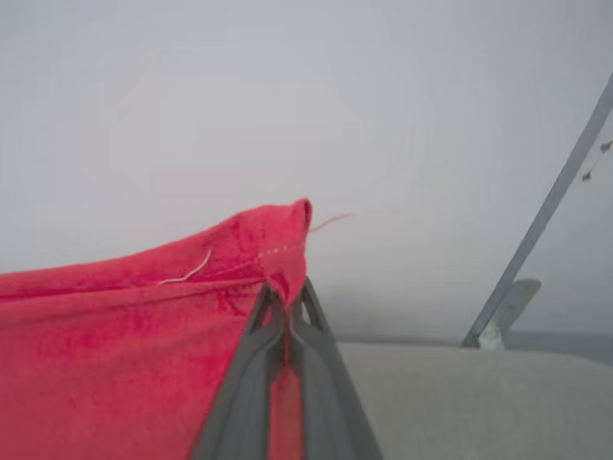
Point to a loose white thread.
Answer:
(202, 265)

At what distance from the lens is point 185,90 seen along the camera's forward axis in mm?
272

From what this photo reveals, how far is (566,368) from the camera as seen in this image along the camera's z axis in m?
0.332

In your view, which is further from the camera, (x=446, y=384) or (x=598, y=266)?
(x=598, y=266)

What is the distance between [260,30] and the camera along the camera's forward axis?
0.246 metres

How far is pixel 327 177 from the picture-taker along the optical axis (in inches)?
13.22

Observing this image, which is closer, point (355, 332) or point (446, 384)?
point (446, 384)

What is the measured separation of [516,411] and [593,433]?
65 mm

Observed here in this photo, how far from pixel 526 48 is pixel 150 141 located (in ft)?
1.131

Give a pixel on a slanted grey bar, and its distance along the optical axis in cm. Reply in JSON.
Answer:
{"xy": [574, 160], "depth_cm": 35.3}

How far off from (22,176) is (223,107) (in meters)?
0.249

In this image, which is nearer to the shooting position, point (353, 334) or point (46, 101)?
point (46, 101)

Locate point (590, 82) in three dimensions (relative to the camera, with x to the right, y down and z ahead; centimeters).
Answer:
(26.0, -13.6, 29.7)

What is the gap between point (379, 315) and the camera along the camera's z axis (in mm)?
490

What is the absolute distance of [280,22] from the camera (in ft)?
0.798

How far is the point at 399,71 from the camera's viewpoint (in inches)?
10.72

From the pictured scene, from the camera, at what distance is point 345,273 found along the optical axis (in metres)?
0.431

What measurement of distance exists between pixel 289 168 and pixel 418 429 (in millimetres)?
271

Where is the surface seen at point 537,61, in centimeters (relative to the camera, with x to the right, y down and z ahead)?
(19.5, -14.2, 27.4)
